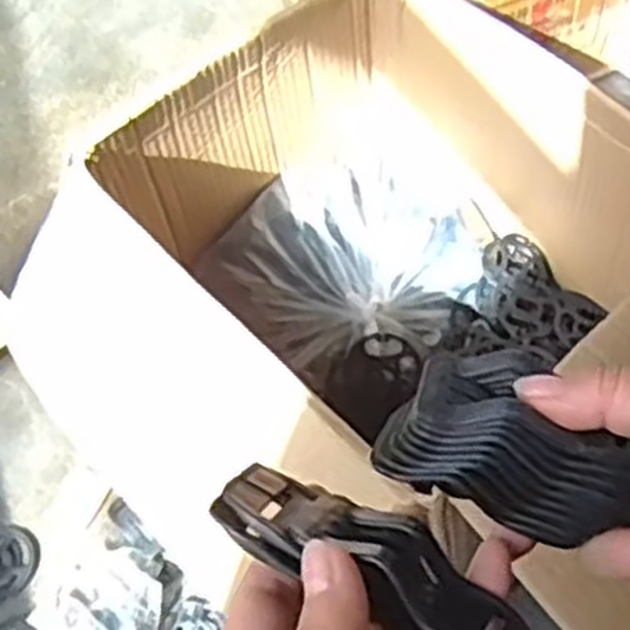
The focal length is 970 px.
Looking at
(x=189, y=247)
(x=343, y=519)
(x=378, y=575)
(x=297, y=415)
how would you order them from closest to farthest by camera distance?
(x=378, y=575) < (x=343, y=519) < (x=297, y=415) < (x=189, y=247)

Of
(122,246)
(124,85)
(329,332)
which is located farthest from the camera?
(124,85)

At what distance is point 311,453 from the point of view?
1.788ft

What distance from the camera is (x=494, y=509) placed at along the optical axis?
0.30 m

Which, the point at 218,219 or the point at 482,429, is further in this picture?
the point at 218,219

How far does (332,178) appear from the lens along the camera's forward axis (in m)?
0.86

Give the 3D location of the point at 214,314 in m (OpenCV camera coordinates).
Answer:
(-0.060, -0.001, 0.596)

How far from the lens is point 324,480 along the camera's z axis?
0.54 meters

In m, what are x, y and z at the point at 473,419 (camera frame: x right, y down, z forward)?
(0.048, 0.031, 0.292)

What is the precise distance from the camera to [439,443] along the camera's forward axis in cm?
29.9

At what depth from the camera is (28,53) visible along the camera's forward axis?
1143mm

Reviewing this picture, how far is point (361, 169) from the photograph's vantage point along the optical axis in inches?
34.74

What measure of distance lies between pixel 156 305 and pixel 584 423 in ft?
1.25

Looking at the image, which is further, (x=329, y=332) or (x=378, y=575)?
(x=329, y=332)

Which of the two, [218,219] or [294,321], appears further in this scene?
[218,219]

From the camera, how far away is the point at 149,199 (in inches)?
30.09

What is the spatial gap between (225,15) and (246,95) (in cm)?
42.5

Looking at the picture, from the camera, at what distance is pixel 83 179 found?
0.68m

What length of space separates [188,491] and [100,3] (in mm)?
791

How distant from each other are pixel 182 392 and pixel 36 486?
274mm

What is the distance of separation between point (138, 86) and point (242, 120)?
36.0 centimetres

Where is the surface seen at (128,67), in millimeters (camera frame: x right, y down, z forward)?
(-211, -283, 1105)

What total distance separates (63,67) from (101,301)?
0.56 m
